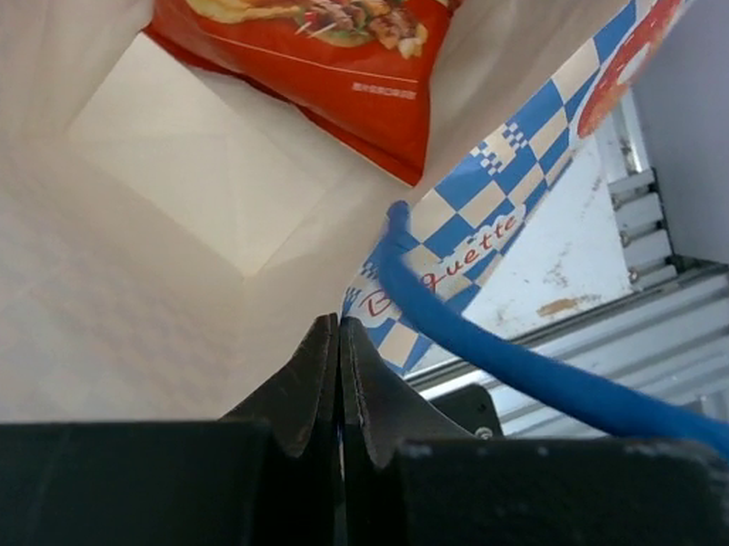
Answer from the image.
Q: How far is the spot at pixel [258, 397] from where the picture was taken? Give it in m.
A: 0.091 m
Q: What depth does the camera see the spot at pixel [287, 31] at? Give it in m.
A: 0.282 m
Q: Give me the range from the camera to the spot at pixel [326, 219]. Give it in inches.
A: 15.5 in
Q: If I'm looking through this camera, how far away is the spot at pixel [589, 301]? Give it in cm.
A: 42.3 cm
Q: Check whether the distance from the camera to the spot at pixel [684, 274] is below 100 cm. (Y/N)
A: Y
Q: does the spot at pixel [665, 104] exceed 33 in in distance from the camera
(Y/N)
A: N
